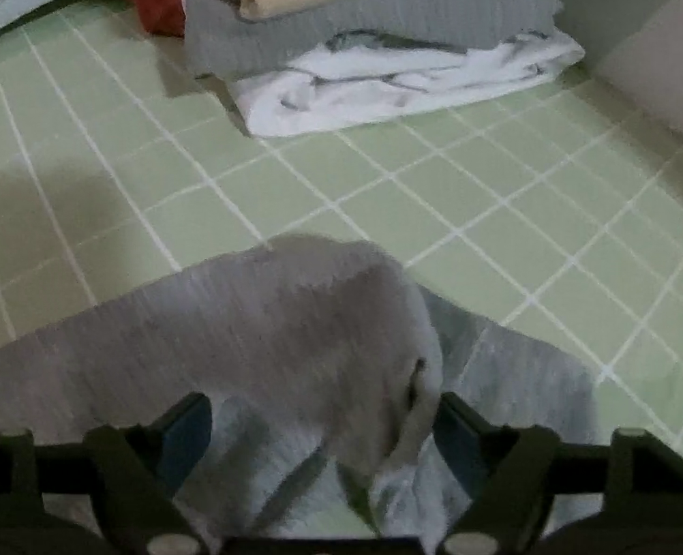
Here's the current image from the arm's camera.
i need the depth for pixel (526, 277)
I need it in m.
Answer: 0.215 metres
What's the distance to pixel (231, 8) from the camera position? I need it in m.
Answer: 0.225 metres
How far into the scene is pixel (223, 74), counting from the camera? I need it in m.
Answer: 0.240 metres
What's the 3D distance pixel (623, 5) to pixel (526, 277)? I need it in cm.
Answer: 26.0 centimetres
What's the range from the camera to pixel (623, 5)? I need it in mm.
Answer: 301 millimetres
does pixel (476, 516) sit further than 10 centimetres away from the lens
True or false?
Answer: False
